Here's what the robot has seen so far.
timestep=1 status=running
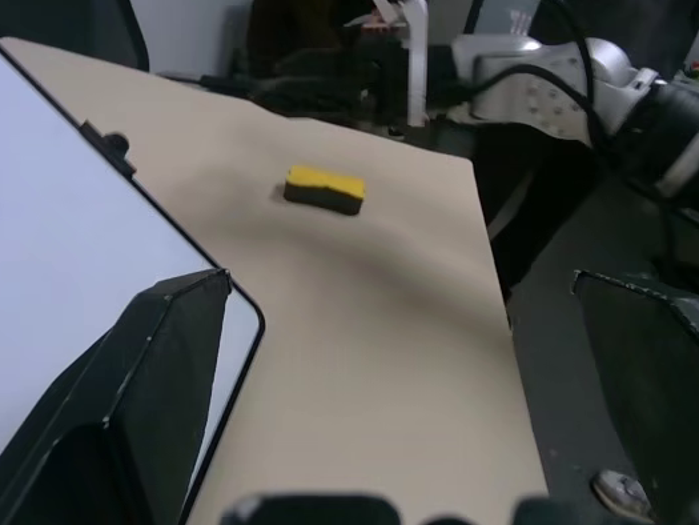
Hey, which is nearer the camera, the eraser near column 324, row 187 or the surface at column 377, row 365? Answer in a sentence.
Pretty sure it's the surface at column 377, row 365.
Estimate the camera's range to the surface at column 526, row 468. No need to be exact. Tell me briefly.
Estimated at 0.27m.
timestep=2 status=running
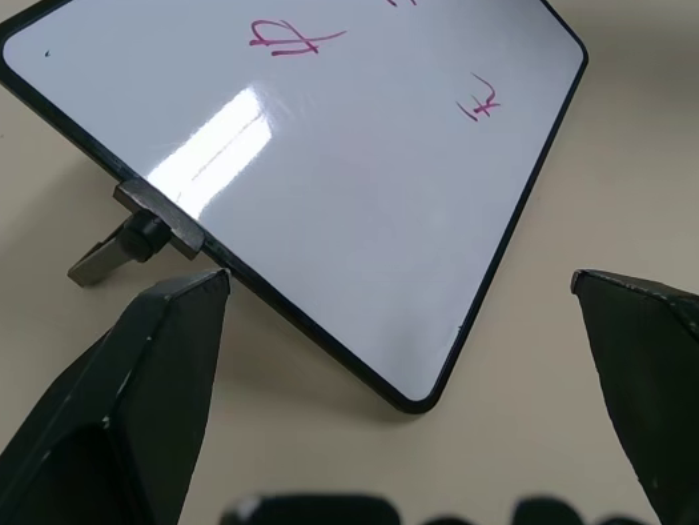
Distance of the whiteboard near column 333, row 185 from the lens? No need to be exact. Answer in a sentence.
It's about 0.21m away.
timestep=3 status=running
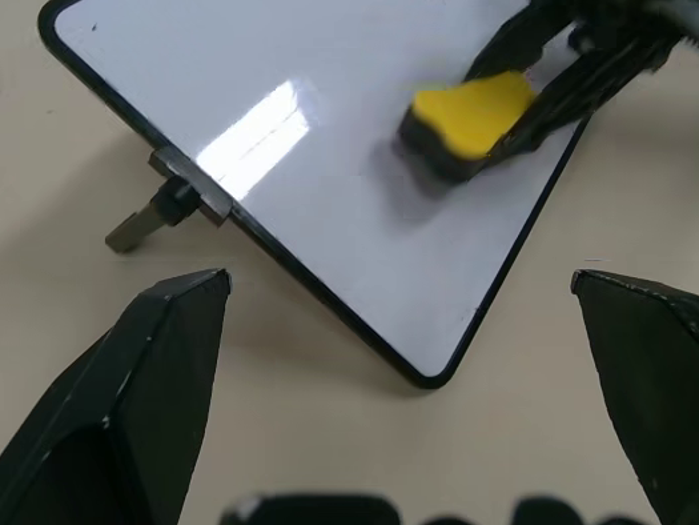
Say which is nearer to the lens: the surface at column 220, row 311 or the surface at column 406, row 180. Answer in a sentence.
The surface at column 220, row 311 is the nearer one.
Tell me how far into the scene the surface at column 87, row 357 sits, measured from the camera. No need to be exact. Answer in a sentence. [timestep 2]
I'd say 0.07m.
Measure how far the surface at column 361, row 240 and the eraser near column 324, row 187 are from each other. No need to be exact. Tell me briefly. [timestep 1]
Approximately 0.06m.
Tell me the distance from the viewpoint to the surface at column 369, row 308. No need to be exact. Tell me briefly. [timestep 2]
0.21m or so.
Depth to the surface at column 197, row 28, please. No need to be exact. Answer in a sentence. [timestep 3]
That's 0.20m.
